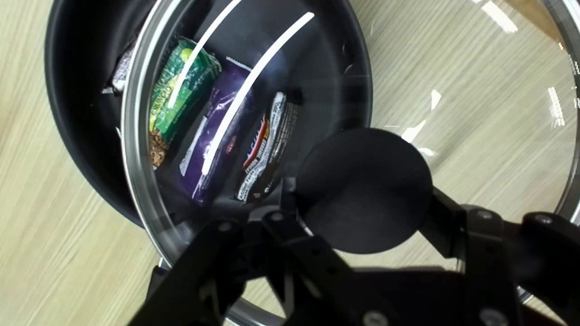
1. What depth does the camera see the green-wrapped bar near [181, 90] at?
30.3 cm
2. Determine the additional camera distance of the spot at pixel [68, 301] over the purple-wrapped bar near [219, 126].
14.2 cm
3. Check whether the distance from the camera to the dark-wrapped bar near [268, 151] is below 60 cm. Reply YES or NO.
YES
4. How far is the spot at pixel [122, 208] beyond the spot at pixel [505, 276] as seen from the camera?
23.4 cm
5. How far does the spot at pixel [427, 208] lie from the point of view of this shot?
14.1 cm
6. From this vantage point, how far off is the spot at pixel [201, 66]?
29.7 cm
